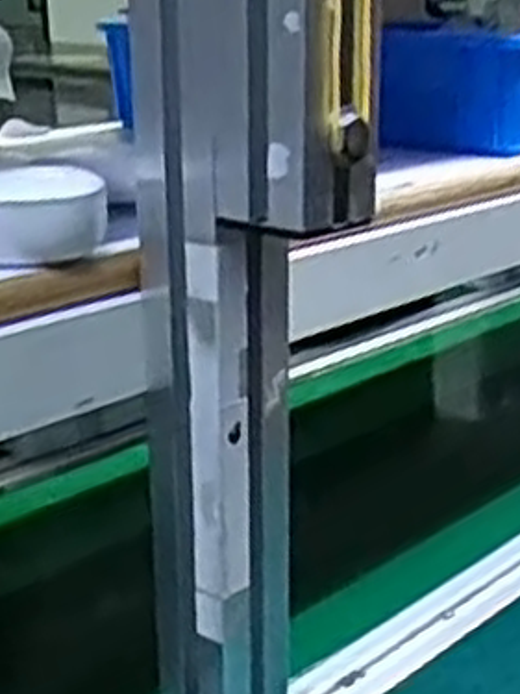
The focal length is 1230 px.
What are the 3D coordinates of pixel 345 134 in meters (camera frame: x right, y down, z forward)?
(0.028, -0.069, 0.413)

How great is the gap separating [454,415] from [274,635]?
2.799 ft

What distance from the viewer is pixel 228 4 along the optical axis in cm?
41.4

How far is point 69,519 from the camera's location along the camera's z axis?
805 mm

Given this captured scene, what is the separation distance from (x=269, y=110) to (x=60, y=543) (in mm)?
437

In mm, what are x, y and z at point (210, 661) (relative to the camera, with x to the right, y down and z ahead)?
(-21, 130, 505)

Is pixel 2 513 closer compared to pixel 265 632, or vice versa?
pixel 265 632

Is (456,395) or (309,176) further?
(456,395)

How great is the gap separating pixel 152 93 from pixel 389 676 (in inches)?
12.32

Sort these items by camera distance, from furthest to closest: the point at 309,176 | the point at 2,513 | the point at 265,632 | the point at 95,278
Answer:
the point at 2,513
the point at 265,632
the point at 95,278
the point at 309,176

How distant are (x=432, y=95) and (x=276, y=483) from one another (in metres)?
0.282

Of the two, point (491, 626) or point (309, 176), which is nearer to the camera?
point (309, 176)

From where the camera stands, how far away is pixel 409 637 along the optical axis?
66.5cm

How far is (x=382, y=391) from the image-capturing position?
1.332m

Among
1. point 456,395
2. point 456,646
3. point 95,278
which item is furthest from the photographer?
point 456,395

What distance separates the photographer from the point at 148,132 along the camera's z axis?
0.452 meters

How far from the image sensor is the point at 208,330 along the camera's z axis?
0.457 m

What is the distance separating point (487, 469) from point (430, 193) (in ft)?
2.637

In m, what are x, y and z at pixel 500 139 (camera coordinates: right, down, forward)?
(0.132, -0.113, 0.682)

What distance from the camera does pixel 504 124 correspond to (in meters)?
0.681

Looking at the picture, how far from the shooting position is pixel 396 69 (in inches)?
27.61

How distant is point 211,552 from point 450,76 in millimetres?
320

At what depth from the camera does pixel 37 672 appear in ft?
3.224
